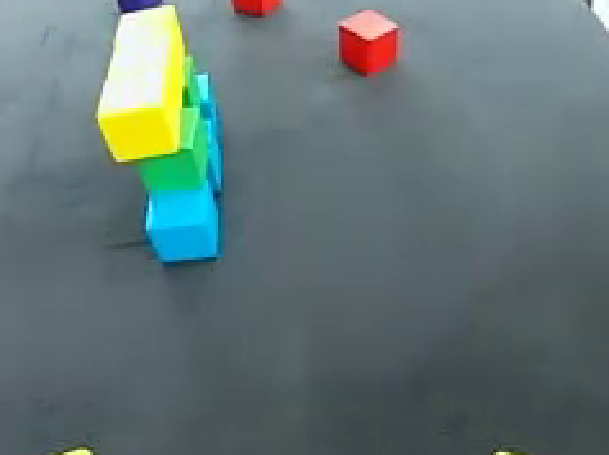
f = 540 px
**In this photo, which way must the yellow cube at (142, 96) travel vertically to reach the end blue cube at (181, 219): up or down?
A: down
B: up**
A

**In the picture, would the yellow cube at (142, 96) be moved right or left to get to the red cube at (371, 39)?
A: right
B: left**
A

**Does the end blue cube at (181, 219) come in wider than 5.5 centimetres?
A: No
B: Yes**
A

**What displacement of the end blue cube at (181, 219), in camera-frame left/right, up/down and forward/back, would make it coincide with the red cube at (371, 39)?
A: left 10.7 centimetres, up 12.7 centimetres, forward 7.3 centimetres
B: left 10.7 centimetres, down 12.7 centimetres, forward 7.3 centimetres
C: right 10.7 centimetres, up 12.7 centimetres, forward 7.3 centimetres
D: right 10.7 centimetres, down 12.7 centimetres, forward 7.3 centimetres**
C

